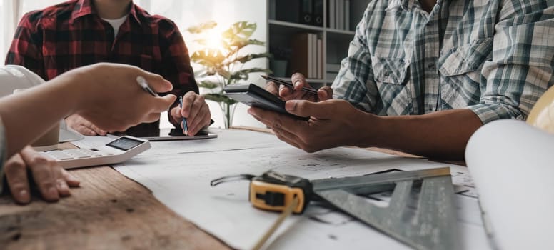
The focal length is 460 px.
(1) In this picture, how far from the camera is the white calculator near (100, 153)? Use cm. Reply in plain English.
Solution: The white calculator near (100, 153) lies at roughly 67.8 centimeters from the camera.
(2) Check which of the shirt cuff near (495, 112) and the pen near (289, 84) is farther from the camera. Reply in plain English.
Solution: Of the two, the shirt cuff near (495, 112) and the pen near (289, 84), the farther is the pen.
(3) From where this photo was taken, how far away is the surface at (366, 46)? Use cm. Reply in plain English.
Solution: Relative to the camera, the surface at (366, 46) sits at a depth of 125.3 centimeters.
